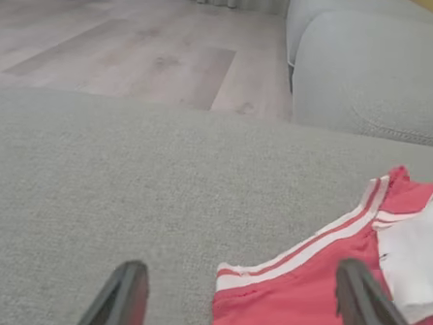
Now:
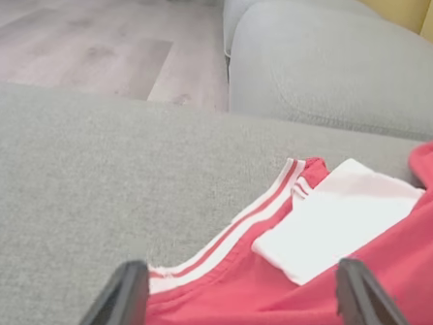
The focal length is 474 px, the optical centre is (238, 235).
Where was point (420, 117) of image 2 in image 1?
out of view
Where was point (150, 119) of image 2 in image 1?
[233, 133]
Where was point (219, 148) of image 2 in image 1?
[301, 163]
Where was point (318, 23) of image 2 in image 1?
[387, 34]
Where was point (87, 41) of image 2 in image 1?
[154, 50]
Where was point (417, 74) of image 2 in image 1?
out of view
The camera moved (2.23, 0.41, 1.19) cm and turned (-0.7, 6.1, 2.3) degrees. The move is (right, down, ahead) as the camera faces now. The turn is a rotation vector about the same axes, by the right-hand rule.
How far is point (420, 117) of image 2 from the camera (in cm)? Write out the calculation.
In image 1: out of view, so can't triangulate
Depth by eye ≈ 67.6 cm
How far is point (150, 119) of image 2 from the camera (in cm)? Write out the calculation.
In image 1: (233, 133)
Lens distortion: small
Corrected for the turn = (233, 133) rotated by (0.7, -6.1, -2.3) degrees = (178, 127)
Parallax in x = 178 − 150 = 28 px
Pixels from centre = 178 − 238 = -60 px
Depth = (focal length × move right − pixels from centre × move ahead) / parallax = (474 × 2.23 − (-60) × 1.19) / 28 = (1057.02 − (-71.4)) / 28 = 1128.42 / 28 = 40.3 cm
